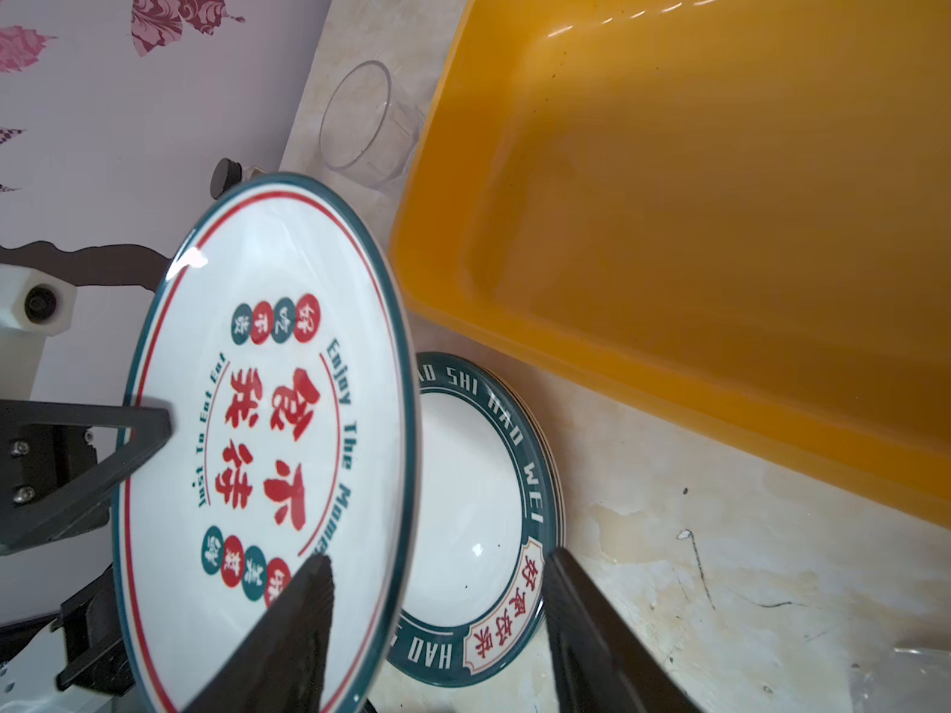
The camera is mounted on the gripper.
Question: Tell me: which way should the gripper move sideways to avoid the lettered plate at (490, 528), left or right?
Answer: Left.

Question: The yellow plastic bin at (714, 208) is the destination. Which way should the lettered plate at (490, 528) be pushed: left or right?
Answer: Right.

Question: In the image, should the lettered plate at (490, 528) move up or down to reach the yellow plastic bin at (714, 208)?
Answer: Up.

